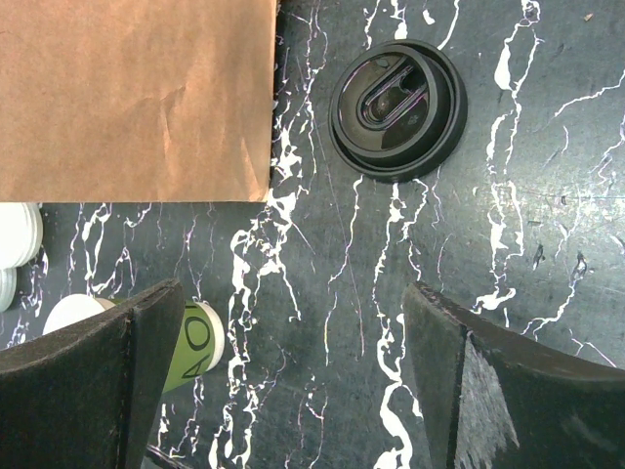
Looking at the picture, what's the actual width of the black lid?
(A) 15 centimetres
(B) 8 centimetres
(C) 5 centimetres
(B) 8 centimetres

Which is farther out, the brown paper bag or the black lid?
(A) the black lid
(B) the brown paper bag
(A) the black lid

